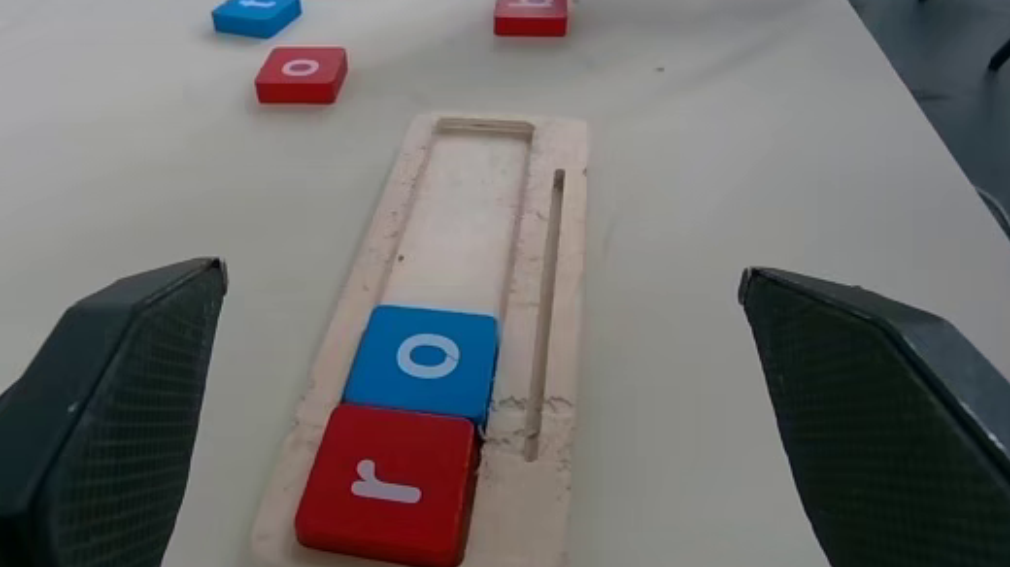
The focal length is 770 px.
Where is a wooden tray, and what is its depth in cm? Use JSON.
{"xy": [480, 218], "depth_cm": 22.7}
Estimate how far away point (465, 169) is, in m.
0.249
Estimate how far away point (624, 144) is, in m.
0.263
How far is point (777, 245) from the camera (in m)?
0.216
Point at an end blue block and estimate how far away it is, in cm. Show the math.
Pixel: (257, 14)
Opposite edges: (217, 8), (296, 17)
Size in the image = √((296 - 217)² + (17 - 8)²) = 80 px
True size ≈ 3.7 cm
Depth = focal length × true size / size in the image = 770 × 3.7 / 80 = 35.6 cm
